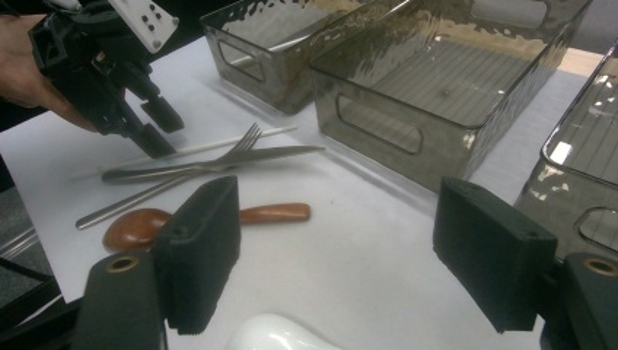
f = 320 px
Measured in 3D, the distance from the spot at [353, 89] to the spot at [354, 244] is 122 mm.
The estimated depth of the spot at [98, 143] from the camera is 367 mm.
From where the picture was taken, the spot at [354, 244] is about 244 mm away.
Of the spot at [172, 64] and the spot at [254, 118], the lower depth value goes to the spot at [254, 118].
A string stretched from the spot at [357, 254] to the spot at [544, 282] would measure 177 mm.
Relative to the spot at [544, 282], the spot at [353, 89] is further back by 189 mm.
